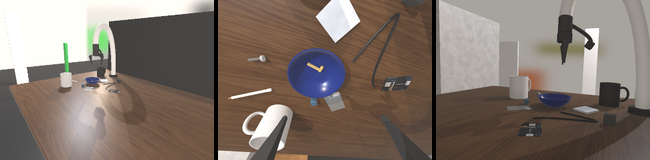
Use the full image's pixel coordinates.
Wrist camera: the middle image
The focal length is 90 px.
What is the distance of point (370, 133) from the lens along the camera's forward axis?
18.40 inches

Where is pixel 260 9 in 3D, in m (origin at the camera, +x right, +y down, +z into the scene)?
(-0.123, -0.135, 0.176)

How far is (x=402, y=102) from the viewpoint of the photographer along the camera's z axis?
350mm

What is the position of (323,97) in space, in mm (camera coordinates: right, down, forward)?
(-5, 60, 312)

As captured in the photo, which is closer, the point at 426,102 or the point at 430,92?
the point at 430,92

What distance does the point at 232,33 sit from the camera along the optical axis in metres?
0.20

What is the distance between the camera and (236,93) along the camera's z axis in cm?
28.1

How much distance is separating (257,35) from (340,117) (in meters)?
0.37

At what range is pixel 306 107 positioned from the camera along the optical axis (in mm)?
332

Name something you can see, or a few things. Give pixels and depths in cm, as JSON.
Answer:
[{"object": "bowl", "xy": [312, 77], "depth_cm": 26.1}, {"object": "mug", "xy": [269, 125], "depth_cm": 25.4}, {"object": "tile", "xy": [338, 18], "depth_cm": 18.7}, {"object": "hex key", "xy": [315, 67], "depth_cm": 23.7}, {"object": "card", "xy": [335, 101], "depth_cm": 32.5}, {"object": "bolt", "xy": [261, 58], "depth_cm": 21.3}]

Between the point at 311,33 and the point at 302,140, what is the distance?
490 millimetres

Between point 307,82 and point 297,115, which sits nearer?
point 307,82

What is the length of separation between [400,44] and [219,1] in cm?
38.5

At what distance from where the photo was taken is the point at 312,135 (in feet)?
1.46

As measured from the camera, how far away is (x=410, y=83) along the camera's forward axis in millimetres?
300

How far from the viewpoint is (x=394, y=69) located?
0.27 m

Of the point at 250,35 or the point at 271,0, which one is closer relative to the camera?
the point at 271,0

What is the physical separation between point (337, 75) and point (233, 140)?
57.0 centimetres
